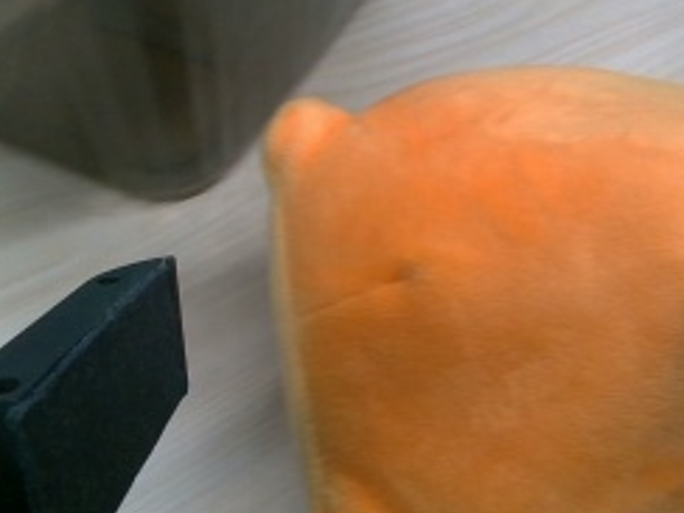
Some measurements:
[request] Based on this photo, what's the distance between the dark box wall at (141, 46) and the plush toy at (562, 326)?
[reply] Just about 12.9 centimetres.
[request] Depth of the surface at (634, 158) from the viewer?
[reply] Roughly 12.2 centimetres.
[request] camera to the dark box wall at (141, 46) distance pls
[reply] Estimated at 16.4 centimetres.
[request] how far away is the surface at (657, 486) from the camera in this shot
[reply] It's roughly 9.7 centimetres from the lens.
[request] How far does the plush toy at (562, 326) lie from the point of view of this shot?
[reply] The plush toy at (562, 326) sits about 10.1 centimetres away.
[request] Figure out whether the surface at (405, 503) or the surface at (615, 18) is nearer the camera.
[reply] It looks like the surface at (405, 503) is nearer.
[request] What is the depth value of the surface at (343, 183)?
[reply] I'd estimate 13.3 centimetres.
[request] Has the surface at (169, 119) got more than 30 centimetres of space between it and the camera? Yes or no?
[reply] No
